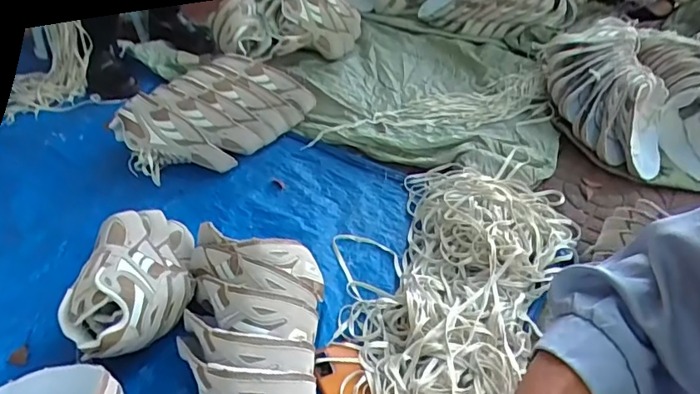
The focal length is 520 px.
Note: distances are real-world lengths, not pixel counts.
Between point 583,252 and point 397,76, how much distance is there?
0.743 meters

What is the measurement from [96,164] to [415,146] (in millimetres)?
702

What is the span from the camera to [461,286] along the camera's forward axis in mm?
856

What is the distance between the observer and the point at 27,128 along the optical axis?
1232 mm

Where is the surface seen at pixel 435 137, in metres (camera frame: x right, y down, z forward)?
(0.202, -0.141, 1.239)

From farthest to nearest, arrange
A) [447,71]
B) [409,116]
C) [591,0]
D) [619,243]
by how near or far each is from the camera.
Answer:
[591,0] → [447,71] → [409,116] → [619,243]

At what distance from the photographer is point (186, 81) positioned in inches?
43.36

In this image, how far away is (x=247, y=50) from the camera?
146.0 cm

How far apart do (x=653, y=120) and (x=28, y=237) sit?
4.482ft

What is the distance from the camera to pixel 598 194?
1.143m

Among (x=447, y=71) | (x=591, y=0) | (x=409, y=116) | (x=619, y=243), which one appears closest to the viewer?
(x=619, y=243)

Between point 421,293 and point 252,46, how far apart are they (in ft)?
3.041

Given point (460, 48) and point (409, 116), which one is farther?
point (460, 48)

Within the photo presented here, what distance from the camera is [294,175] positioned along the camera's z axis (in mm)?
1145

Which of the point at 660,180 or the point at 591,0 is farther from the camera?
the point at 591,0

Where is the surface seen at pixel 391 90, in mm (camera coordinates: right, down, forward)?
(110, -286, 1397)

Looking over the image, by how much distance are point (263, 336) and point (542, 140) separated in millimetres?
877

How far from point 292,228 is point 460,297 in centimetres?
35.9

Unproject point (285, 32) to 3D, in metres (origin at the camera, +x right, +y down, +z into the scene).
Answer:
(-0.170, -0.434, 1.382)

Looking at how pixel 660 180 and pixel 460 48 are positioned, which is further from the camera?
pixel 460 48

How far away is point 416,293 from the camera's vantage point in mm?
823

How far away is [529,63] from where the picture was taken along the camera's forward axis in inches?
60.05

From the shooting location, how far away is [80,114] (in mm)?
1305
